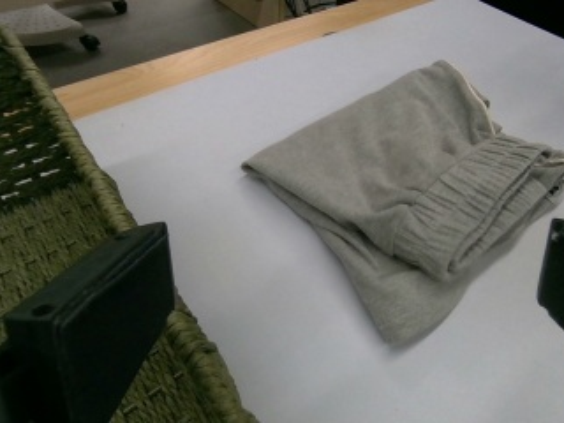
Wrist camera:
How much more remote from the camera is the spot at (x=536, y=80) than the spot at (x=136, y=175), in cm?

10.5

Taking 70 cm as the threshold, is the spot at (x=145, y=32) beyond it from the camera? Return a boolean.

true

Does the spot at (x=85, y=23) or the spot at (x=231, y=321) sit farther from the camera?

spot at (x=85, y=23)

